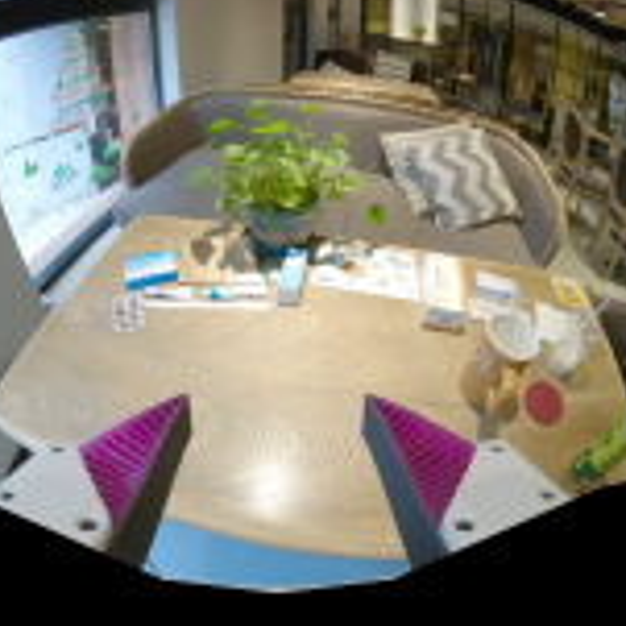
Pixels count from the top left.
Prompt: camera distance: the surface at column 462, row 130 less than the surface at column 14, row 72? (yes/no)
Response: No.

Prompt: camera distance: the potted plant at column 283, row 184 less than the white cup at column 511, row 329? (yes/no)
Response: No.

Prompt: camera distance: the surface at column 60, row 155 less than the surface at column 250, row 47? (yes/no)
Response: Yes.

